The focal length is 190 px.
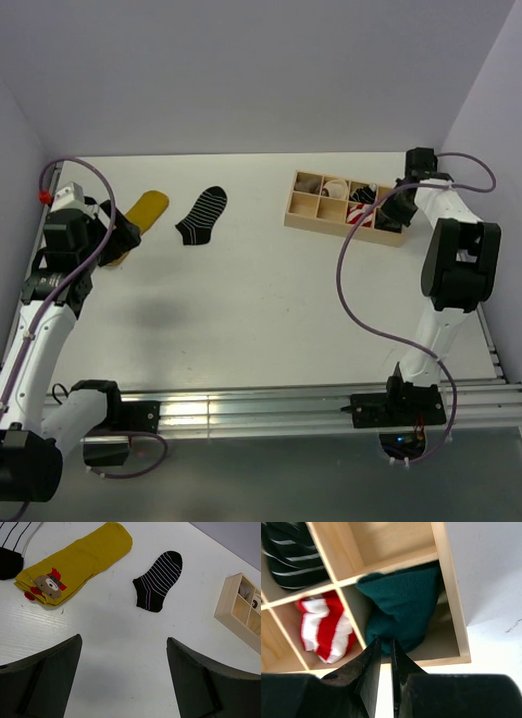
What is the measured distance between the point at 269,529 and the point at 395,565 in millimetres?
94

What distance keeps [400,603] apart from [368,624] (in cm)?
3.8

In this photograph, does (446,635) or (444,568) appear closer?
(444,568)

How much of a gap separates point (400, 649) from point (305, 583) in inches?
4.12

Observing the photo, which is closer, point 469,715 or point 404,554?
point 469,715

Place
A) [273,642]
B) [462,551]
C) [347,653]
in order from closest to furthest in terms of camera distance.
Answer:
1. [462,551]
2. [347,653]
3. [273,642]

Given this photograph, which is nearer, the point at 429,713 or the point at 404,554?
the point at 429,713

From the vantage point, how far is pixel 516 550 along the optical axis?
141mm

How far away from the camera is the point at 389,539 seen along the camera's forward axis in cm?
16.2

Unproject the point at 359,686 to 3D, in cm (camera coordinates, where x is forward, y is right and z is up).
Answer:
(7.9, -1.3, -2.8)

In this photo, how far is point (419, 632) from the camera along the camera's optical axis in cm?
14.8

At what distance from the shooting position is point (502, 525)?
0.136 m

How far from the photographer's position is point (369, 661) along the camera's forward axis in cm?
10.2

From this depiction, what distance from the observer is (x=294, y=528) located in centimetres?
12.8

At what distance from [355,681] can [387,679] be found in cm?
17.6

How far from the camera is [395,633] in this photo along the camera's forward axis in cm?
14.5

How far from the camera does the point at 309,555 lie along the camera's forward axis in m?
0.143

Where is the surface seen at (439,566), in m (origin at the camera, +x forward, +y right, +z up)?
(0.118, 0.031, 0.034)

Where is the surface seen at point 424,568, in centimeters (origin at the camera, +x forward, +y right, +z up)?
(12.0, 2.1, 3.3)

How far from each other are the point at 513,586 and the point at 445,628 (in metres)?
0.065

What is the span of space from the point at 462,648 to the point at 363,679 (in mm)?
79

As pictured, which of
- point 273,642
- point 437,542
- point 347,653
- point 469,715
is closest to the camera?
point 469,715

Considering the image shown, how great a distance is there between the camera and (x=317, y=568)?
152mm
